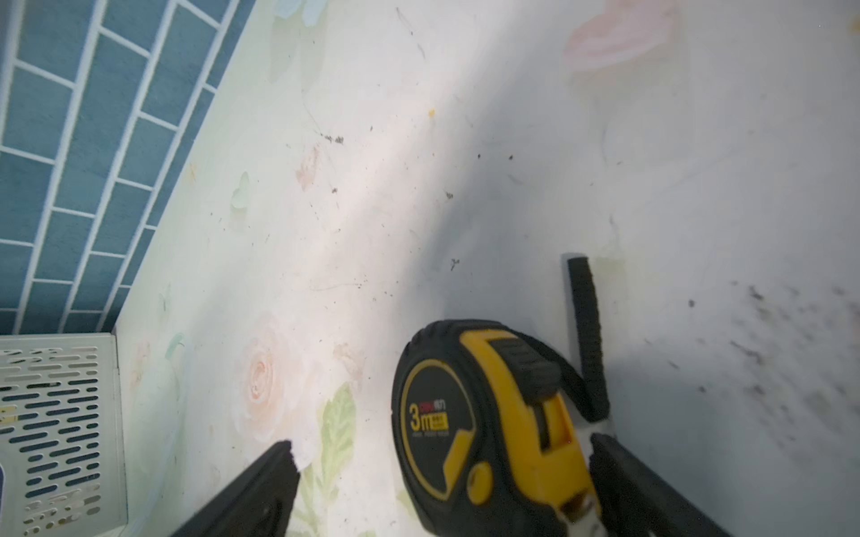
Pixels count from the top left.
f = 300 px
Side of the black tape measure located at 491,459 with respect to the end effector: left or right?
Right
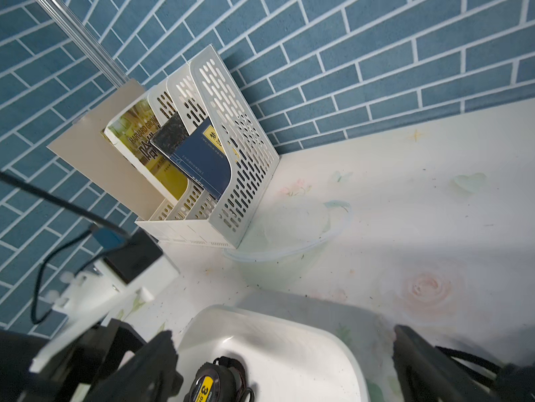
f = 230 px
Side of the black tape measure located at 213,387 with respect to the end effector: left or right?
Left
